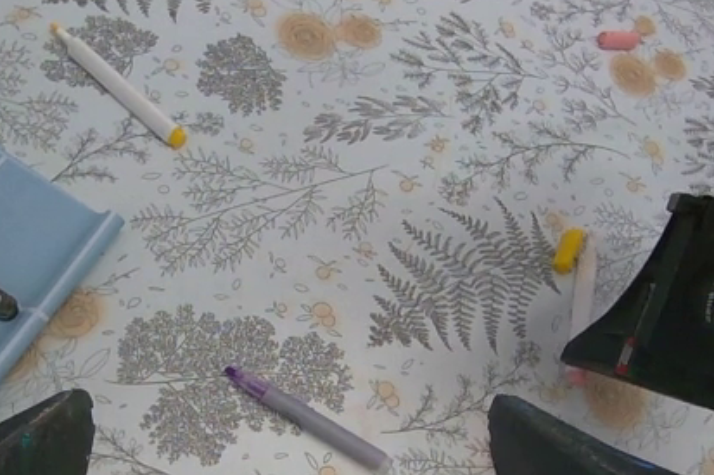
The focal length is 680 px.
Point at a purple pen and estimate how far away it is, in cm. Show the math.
Position in the image: (258, 387)
Opposite edges: (225, 368), (385, 465)
Apparent size = √((385 − 225)² + (465 − 368)²) = 187 px
Physical size ≈ 10.3 cm
Depth = focal length × physical size ÷ apparent size = 680 × 10.3 ÷ 187 = 37.5 cm
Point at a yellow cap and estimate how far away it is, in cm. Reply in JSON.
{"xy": [573, 237], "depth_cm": 45.3}
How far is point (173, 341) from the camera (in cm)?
37.8
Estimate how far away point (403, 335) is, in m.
0.41
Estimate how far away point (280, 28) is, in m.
0.46
